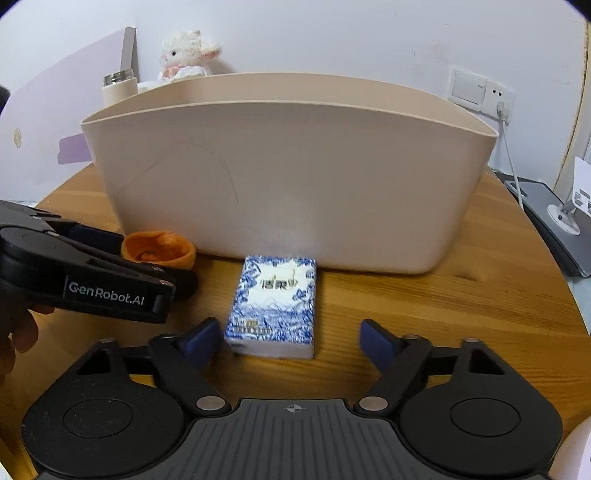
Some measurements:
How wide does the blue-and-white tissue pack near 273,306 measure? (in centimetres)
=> Approximately 4.7 cm.
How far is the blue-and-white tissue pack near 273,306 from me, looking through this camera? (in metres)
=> Its depth is about 0.152 m.
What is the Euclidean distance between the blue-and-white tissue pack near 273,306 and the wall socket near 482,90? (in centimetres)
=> Close to 65.1 cm.
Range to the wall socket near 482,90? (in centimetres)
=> Estimated at 42.1 cm.
